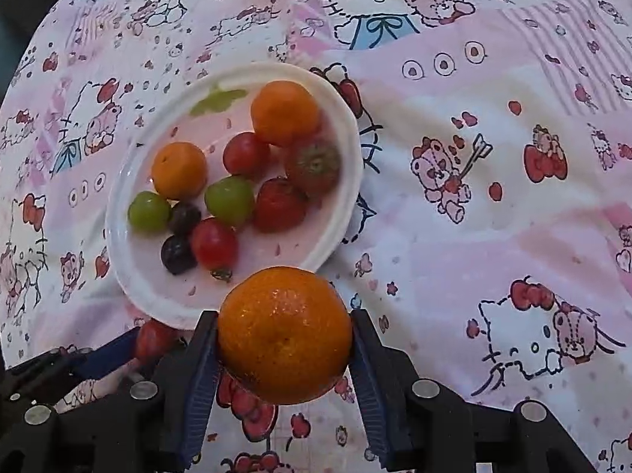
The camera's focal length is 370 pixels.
Q: For the white fruit-filled plate at (174, 300) to end up horizontally centred in the image, which way sideways does it need to move?
A: right
Q: Does the red tomato at (244, 153) exceed the width that fits between gripper fingers opened to 45 mm?
A: no
Q: Work out the camera-relative left/right, up/down and forward/back move that takes the white fruit-filled plate at (174, 300) to the spot where the red tomato at (244, 153) is. Measure in mm.
A: right 46, up 96, forward 7
